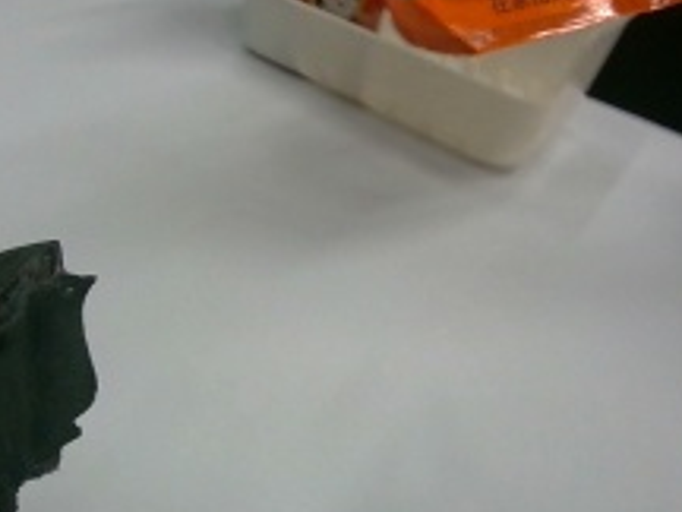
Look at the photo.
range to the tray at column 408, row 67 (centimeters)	40
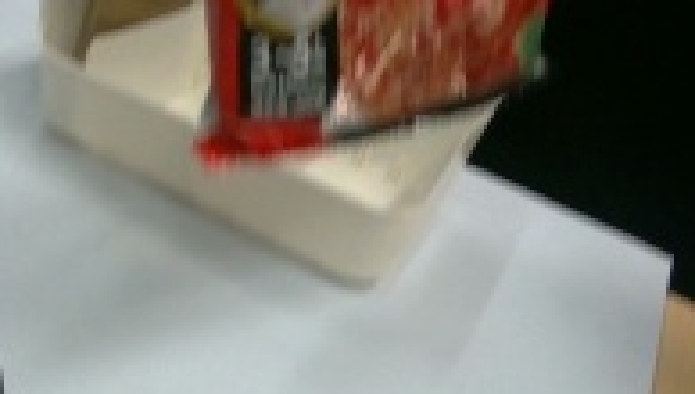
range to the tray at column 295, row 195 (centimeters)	37
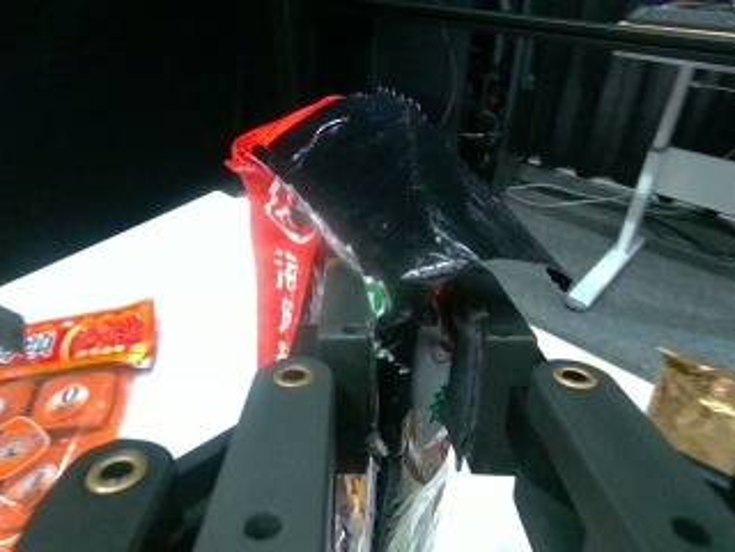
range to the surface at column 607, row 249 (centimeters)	176
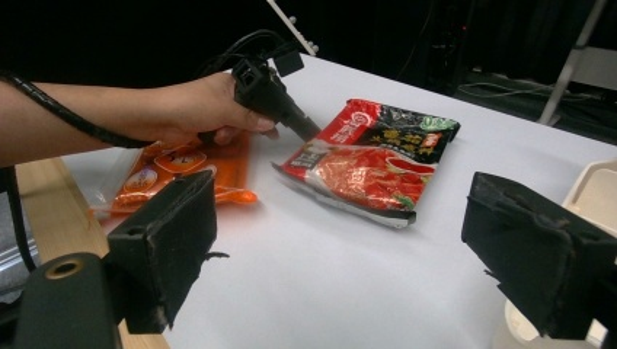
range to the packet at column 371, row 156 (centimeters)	33
